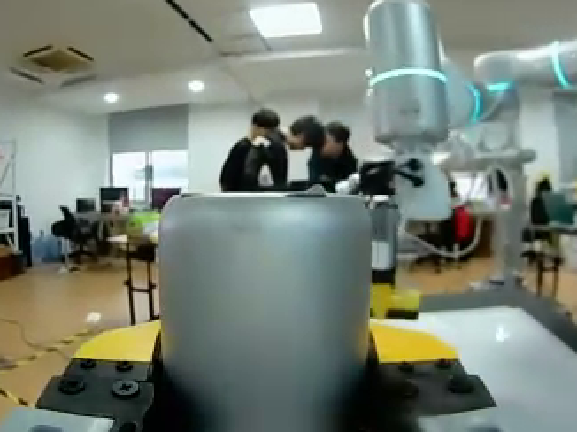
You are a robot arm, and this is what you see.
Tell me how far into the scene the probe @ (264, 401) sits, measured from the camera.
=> 7 cm
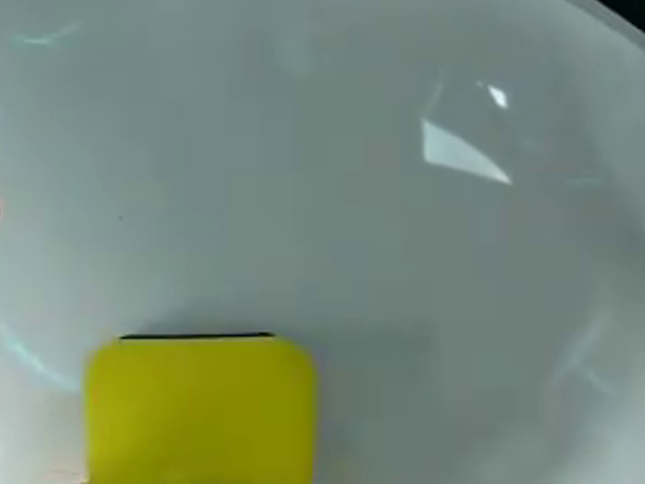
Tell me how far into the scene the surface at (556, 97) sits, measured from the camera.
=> 16 cm
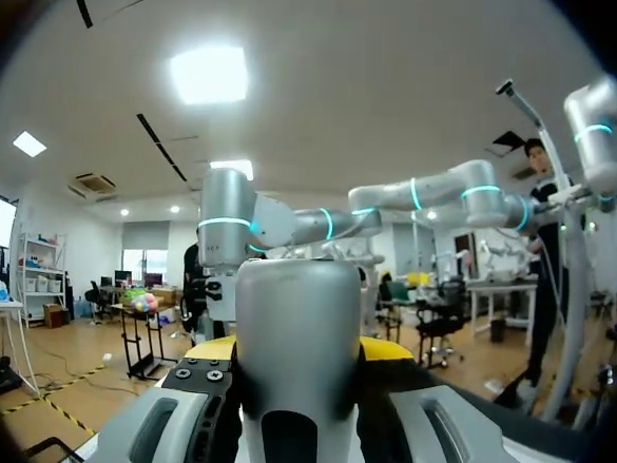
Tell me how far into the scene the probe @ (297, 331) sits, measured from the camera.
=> 7 cm
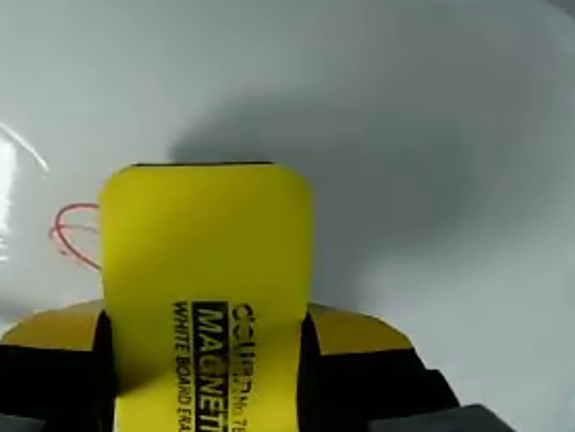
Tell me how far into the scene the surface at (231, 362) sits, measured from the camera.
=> 10 cm
